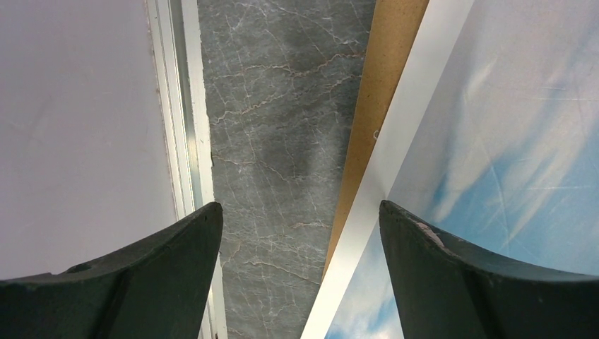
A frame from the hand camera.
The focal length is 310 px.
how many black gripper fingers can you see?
two
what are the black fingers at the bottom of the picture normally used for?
gripping and picking things up
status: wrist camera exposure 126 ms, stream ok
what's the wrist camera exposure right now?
126 ms
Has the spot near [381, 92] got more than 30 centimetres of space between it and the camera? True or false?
false
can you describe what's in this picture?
two black gripper fingers hover over a dark grey marbled surface with pale veins, with a plain pale panel on the left and a white-edged panel with blue and white patches and a brown strip along its side on the right.
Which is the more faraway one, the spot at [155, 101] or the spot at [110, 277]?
the spot at [155, 101]
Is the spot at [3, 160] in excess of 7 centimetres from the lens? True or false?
true
